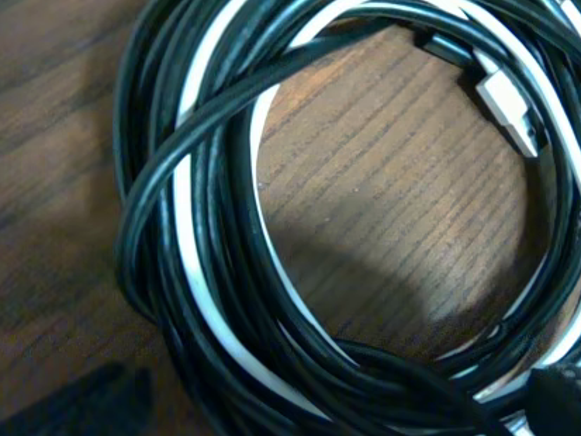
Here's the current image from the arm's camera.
Q: distance camera the spot at (40, 80)
In centimetres, please. Round it.
A: Approximately 11 cm.
Q: What's the straight distance from the spot at (512, 244) over to the spot at (238, 357), in centimetres? Round it.
A: Approximately 8 cm.
Q: need distance the spot at (40, 80) to the spot at (21, 35)
In centimetres, please. Round it.
A: Approximately 1 cm.
